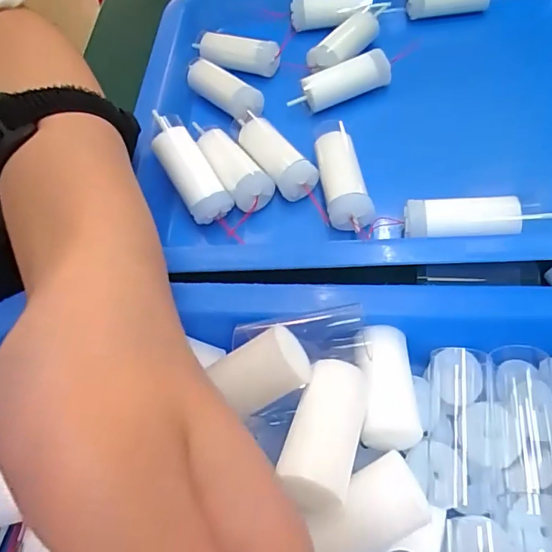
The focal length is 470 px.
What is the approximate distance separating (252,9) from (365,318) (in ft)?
0.76

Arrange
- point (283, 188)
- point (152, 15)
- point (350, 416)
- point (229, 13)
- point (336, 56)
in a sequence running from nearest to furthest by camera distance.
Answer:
point (350, 416) < point (283, 188) < point (336, 56) < point (229, 13) < point (152, 15)

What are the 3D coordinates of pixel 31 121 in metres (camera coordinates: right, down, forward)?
(-0.095, -0.061, 0.181)

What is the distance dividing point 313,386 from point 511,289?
0.295 ft

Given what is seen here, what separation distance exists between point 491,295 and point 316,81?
0.15 m

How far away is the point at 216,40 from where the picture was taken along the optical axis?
281 mm

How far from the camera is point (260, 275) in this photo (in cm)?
19.4

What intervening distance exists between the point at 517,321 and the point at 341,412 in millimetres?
80

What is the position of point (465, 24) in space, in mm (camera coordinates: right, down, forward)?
(124, -163, 280)

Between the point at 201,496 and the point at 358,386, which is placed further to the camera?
the point at 358,386

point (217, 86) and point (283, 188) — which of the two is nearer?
point (283, 188)

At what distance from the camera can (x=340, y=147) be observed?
0.759 ft

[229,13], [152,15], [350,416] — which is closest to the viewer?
[350,416]

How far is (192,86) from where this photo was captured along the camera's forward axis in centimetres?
27.6

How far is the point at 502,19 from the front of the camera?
0.28 meters

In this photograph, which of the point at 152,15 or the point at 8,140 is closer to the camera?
the point at 8,140

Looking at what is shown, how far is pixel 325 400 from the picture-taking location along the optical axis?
15.5 cm

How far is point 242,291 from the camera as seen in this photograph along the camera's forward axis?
191 millimetres

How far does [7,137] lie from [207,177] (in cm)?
8.3

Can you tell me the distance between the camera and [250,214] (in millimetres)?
234

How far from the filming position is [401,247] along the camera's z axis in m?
0.19

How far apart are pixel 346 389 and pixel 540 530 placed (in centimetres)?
7.8

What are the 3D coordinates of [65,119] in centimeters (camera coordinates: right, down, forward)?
(-8.4, -6.3, 18.4)
